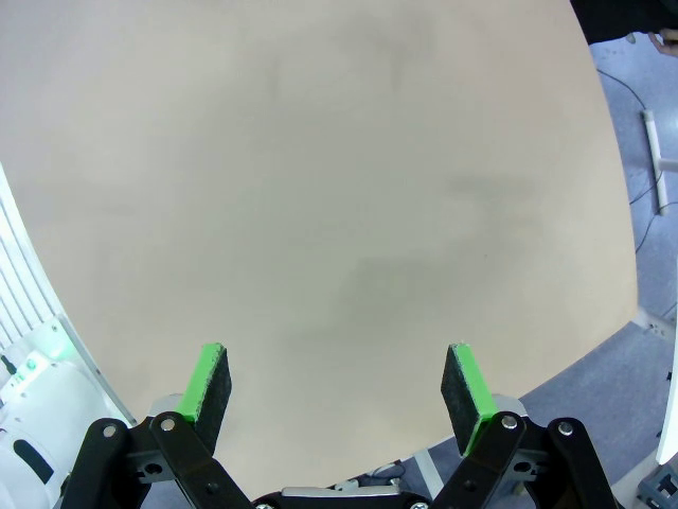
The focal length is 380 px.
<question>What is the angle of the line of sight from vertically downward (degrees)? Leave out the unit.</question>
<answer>15</answer>
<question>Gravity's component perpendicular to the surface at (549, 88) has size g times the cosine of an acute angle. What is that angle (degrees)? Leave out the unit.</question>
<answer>0</answer>
